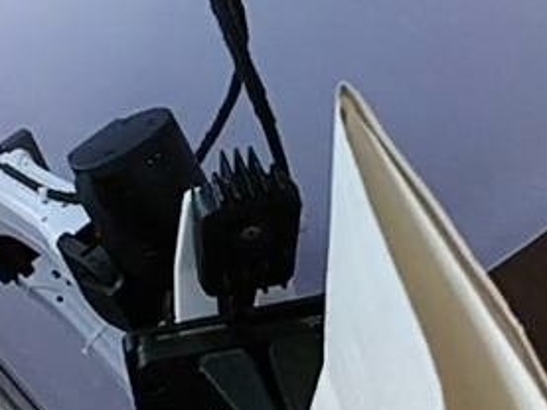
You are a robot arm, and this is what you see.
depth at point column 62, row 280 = 576 mm
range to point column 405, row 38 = 758 mm
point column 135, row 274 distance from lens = 365 mm
